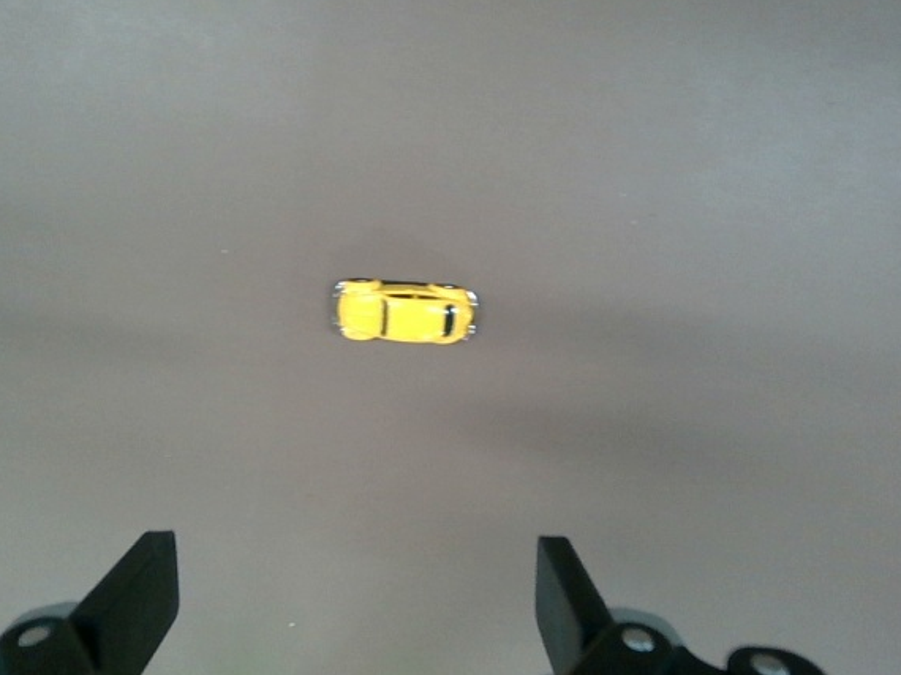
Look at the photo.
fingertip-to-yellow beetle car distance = 31 cm.
